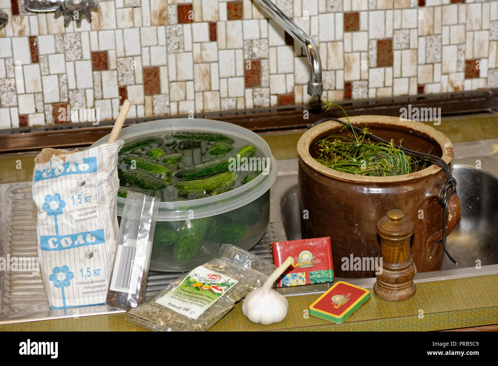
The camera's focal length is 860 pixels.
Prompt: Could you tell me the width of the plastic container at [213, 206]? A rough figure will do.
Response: 0.23 meters

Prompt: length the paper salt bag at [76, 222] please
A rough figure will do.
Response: 0.19 meters

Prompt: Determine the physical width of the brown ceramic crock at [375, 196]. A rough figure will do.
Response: 0.22 meters

